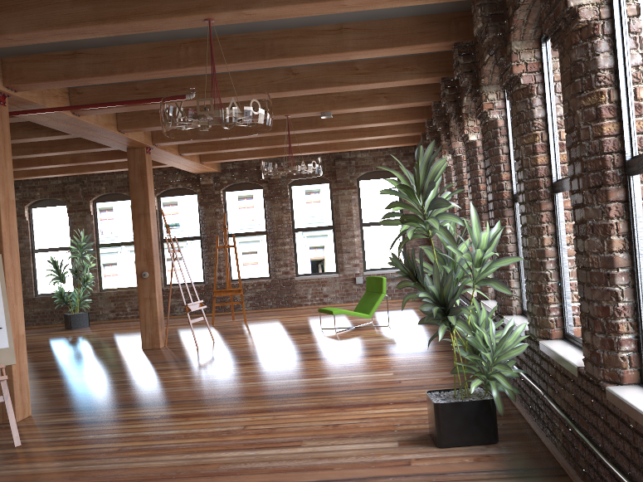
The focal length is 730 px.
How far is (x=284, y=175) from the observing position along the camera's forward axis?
10026mm

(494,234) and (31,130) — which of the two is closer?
(494,234)

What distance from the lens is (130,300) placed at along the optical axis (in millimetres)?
16242

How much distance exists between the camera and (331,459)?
495 cm

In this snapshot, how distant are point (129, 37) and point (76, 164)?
7.05m

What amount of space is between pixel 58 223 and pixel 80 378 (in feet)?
27.3

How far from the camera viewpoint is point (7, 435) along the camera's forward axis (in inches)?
251

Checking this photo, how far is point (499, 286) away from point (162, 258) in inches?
492

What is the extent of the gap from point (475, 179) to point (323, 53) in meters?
2.32

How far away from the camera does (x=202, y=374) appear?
8655 millimetres

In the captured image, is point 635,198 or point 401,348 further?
point 401,348

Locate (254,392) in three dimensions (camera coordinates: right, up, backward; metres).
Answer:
(-0.67, -1.51, -7.36)

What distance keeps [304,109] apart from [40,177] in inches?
288

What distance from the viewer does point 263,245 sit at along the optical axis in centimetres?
1614

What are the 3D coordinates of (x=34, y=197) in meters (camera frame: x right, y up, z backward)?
(-6.37, 0.98, -16.36)

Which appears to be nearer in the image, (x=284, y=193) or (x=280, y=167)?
(x=280, y=167)

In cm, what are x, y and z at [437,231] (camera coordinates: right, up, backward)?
(77, 6, -488)

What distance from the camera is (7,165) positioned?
23.0ft

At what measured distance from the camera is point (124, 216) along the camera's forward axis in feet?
53.8

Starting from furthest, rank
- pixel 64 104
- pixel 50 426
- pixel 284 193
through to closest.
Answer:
pixel 284 193
pixel 64 104
pixel 50 426

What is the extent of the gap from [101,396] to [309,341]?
3.61 metres

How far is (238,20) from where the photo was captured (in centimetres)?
537

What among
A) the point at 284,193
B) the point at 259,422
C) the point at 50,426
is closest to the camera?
the point at 259,422
